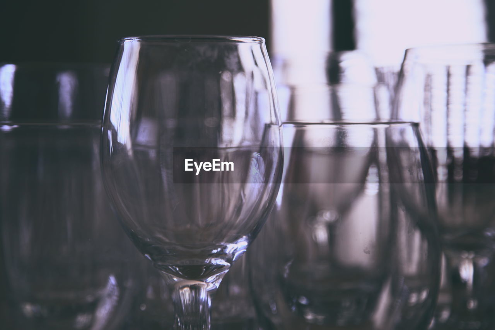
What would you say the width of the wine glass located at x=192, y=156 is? My estimate is 7.8 centimeters.
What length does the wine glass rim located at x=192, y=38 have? Estimated 6.3 centimeters.
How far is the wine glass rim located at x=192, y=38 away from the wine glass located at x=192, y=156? The distance is about 5.1 centimeters.
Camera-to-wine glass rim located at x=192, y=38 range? Maybe 39.3 centimeters.
